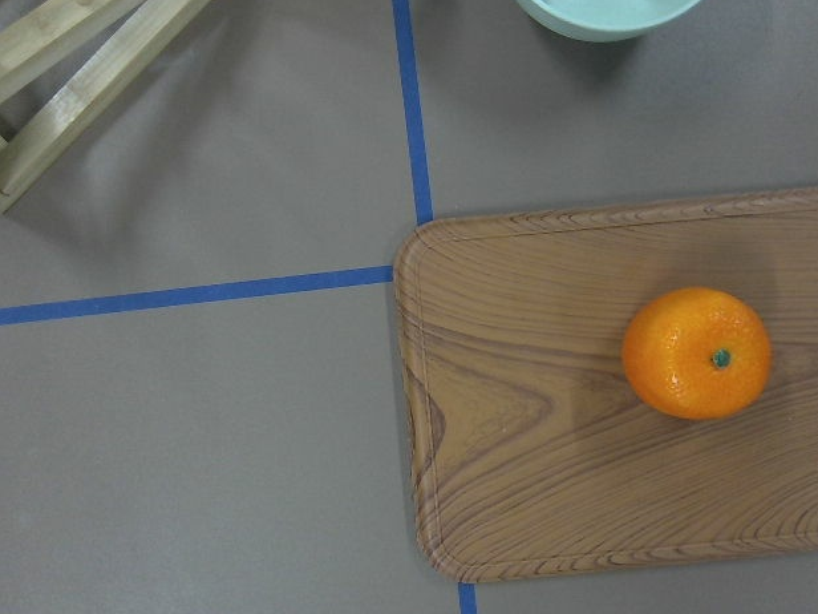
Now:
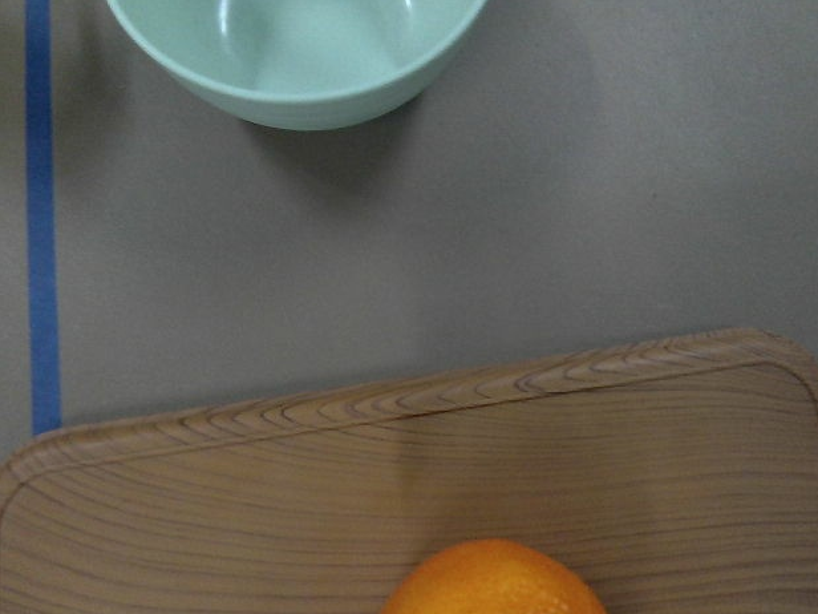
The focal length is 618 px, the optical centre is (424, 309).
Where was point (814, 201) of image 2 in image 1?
out of view
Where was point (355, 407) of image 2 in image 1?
[611, 217]
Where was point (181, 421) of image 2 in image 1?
[511, 219]
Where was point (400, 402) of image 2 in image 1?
[637, 215]
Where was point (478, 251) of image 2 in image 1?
[684, 125]
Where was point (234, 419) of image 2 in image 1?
[542, 219]
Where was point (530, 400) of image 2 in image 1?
[712, 219]
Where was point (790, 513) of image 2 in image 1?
out of view
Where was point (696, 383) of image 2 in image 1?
[810, 215]
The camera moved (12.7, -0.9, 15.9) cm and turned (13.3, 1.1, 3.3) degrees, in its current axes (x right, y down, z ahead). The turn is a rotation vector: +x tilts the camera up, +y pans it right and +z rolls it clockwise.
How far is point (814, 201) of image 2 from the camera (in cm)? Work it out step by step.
Match in image 1: out of view, so can't triangulate
Depth ≈ 24.8 cm
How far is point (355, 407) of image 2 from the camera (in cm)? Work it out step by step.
Match in image 1: (611, 217)
Lens distortion: small
Corrected for the turn = (611, 217) rotated by (-13.3, -1.1, -3.3) degrees = (595, 351)
Disparity in x = 595 - 355 = 240 px
Pixels from centre = 595 - 424 = 171 px
Depth = (focal length · move right - pixels from centre · move ahead) / disparity = (618 · 12.7 - 171 · 15.9) / 240 = (7848.6 - 2718.9) / 240 = 5129.7 / 240 = 21.4 cm
